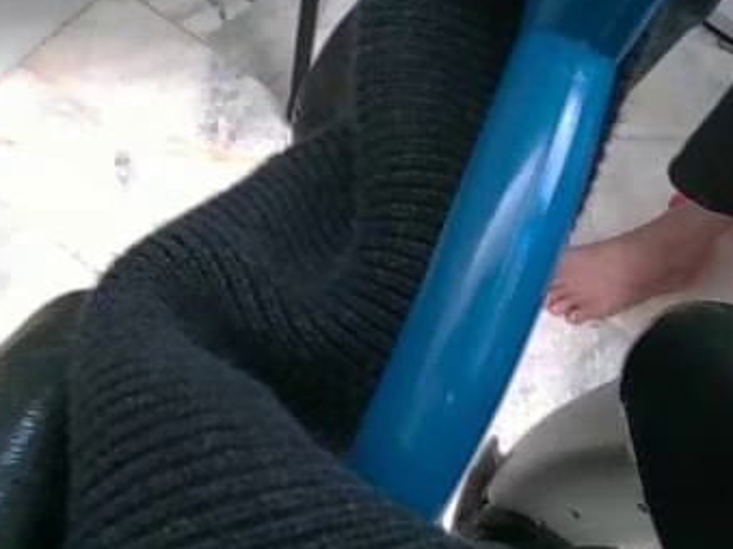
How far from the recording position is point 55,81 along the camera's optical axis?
37.22 inches

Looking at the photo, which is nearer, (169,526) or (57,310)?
(169,526)

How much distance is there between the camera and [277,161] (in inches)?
3.77

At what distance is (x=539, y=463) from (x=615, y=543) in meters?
0.050

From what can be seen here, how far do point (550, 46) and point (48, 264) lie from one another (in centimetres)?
83.4

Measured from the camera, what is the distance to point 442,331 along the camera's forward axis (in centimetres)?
7.7

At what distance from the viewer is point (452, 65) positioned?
3.46 inches

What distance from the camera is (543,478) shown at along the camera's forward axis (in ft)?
1.275

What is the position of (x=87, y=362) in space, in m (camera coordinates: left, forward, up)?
(0.021, 0.064, -0.007)

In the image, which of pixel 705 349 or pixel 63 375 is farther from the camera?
pixel 705 349

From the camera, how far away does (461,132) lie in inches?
3.38

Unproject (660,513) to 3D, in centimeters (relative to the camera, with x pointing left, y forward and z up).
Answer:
(-3.0, 9.0, -2.5)

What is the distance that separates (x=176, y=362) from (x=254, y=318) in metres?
0.017

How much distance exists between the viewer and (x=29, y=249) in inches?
33.31

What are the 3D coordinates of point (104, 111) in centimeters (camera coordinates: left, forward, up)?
(28.7, 94.4, 17.8)

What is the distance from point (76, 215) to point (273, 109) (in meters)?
0.263

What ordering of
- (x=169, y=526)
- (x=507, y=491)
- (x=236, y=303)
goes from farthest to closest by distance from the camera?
1. (x=507, y=491)
2. (x=236, y=303)
3. (x=169, y=526)

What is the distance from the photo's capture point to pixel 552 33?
80 mm

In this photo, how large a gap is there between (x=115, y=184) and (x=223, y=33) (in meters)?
0.252

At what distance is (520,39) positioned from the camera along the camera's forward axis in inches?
3.22

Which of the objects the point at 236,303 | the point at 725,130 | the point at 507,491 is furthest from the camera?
the point at 725,130

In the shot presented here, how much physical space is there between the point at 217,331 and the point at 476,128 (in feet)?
0.104

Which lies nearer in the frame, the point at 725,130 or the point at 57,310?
the point at 57,310
